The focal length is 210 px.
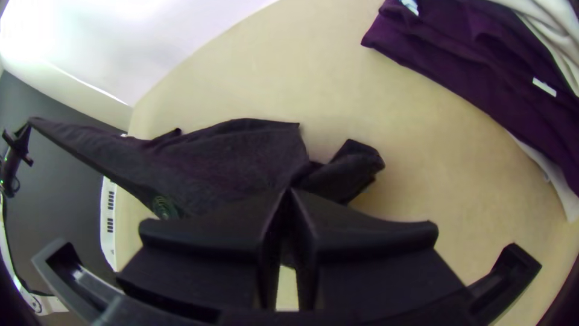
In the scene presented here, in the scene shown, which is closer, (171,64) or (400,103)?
(400,103)

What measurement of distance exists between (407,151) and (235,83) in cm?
26.0

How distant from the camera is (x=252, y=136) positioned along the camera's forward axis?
234 millimetres

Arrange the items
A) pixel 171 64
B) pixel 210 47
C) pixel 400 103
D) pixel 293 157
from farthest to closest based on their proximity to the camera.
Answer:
1. pixel 171 64
2. pixel 210 47
3. pixel 293 157
4. pixel 400 103

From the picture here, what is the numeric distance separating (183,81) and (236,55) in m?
0.178

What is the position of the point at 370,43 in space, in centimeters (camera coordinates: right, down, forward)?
(8.5, -10.0, 19.2)

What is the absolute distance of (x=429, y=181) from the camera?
0.465ft

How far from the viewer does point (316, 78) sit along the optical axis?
23.3 cm

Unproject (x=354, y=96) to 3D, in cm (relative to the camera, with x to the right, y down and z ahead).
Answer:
(6.5, -4.2, 20.1)

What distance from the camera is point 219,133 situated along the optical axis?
0.878ft

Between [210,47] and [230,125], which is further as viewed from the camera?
[210,47]

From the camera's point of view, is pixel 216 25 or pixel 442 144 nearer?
pixel 442 144

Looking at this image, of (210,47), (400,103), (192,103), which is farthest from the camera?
(210,47)

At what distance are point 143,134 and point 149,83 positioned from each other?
40.9 centimetres

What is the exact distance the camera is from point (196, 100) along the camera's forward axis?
0.364 meters

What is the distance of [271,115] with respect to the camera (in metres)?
0.249

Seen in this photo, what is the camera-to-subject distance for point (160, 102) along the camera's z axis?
480mm

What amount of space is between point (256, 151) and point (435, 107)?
0.622 feet

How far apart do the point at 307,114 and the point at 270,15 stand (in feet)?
0.761

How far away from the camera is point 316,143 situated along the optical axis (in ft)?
0.680

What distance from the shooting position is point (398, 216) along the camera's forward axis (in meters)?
0.147

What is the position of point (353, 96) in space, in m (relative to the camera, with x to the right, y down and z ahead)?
(0.064, -0.043, 0.203)

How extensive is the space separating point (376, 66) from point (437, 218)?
0.529 ft
